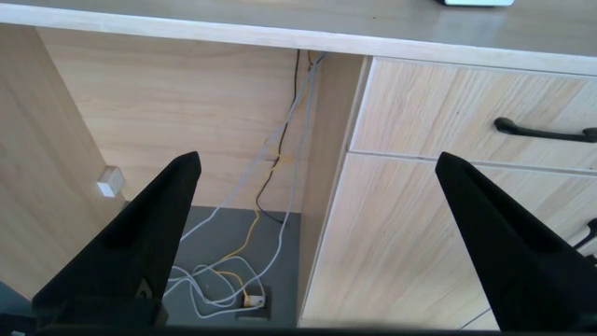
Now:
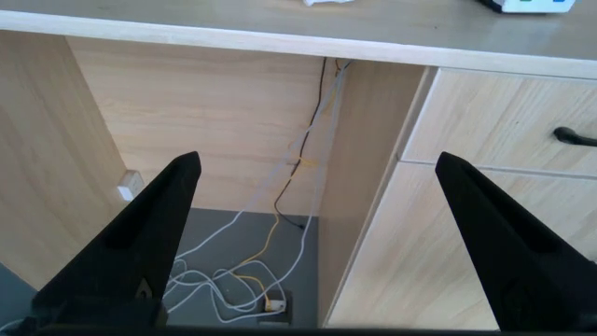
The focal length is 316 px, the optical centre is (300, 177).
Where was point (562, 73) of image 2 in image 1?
[493, 63]
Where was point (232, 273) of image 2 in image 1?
[212, 268]
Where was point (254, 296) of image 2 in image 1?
[233, 291]
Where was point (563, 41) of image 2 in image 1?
[500, 32]
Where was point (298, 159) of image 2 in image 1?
[277, 155]
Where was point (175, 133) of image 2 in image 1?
[153, 128]
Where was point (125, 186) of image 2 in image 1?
[105, 182]
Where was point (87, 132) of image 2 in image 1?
[61, 126]
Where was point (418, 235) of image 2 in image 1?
[377, 228]
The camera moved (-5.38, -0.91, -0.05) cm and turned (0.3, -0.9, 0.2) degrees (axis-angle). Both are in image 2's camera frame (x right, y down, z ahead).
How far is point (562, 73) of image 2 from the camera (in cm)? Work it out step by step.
Same point in image 1: (493, 63)
Lens distortion: small
Without the rotation = (493, 63) rotated by (-0.3, 0.9, -0.2) degrees = (499, 63)
Parallax in x = 499 - 562 = -63 px
Pixels from centre = 499 - 300 = 199 px
Depth = (focal length * move right - pixels from centre * move ahead) / parallax = (316 * (-5.38) - 199 * (-0.05)) / (-63) = (-1700.08 - (-9.95)) / (-63) = -1690.13 / (-63) = 26.8 cm
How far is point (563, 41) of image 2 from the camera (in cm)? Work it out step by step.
Same point in image 1: (500, 32)
Lens distortion: small
Without the rotation = (500, 32) rotated by (-0.3, 0.9, -0.2) degrees = (506, 32)
Parallax in x = 506 - 563 = -57 px
Pixels from centre = 506 - 300 = 206 px
Depth = (focal length * move right - pixels from centre * move ahead) / parallax = (316 * (-5.38) - 206 * (-0.05)) / (-57) = (-1700.08 - (-10.3)) / (-57) = -1689.78 / (-57) = 29.6 cm
